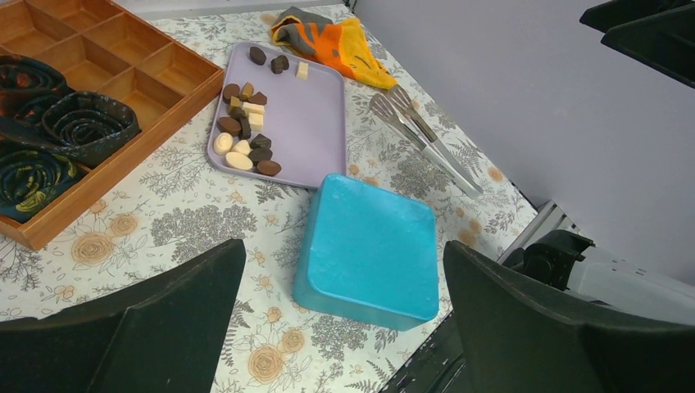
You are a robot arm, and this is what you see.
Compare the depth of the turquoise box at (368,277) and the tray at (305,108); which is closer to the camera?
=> the turquoise box
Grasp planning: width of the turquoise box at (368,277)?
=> 190 mm
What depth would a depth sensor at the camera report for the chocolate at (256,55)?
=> 648 mm
